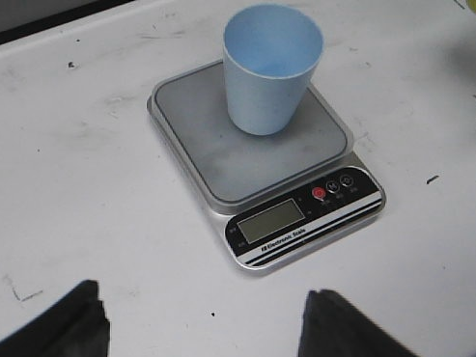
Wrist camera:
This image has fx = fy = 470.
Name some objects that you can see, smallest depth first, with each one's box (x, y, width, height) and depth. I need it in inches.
- light blue cup: [223, 4, 100, 131]; 15.5 in
- electronic kitchen scale: [148, 62, 237, 209]; 15.7 in

